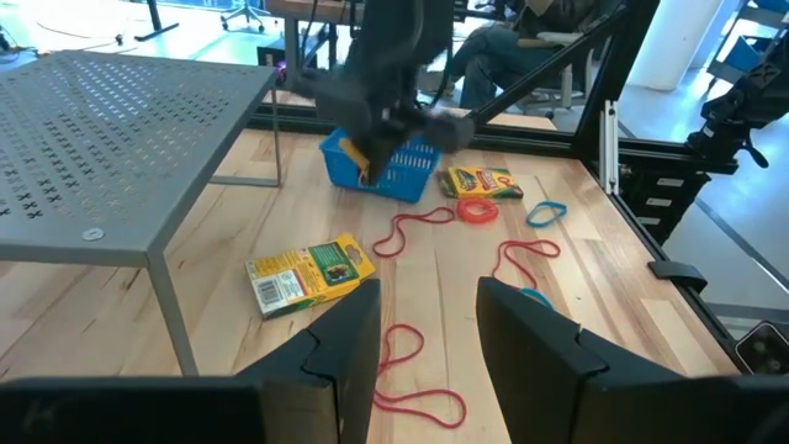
Input: Quick one: depth of the glossy card crayon box near (x=308, y=274) in inches? Tell me briefly.
Output: About 15.6 in.
Input: Please tell me how long the glossy card crayon box near (x=308, y=274) is. Report lengths in inches. Tell me briefly.
Output: around 4.5 in
